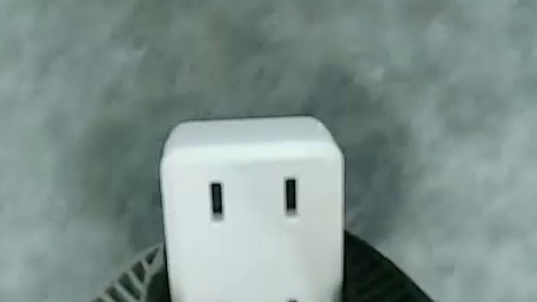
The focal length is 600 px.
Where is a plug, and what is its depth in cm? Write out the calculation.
Pixel: (251, 186)
Edges: (168, 267), (342, 267)
Apparent span = 342 - 168 = 174 px
True span ≈ 2.8 cm
Depth = focal length × true span / apparent span = 600 × 2.8 / 174 = 9.7 cm
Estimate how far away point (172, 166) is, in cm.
9.1
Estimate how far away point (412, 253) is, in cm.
12.3
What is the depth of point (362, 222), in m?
0.12
